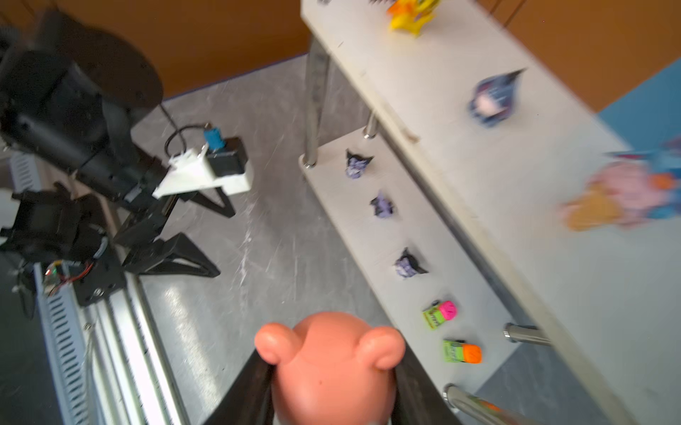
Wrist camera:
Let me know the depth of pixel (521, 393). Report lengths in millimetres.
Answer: ~457 mm
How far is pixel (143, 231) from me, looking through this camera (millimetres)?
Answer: ~235 mm
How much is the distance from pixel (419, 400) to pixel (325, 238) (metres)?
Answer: ~0.458 m
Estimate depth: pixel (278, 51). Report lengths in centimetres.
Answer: ~68.1 cm
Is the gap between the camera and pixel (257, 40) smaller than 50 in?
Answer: yes
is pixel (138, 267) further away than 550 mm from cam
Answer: no
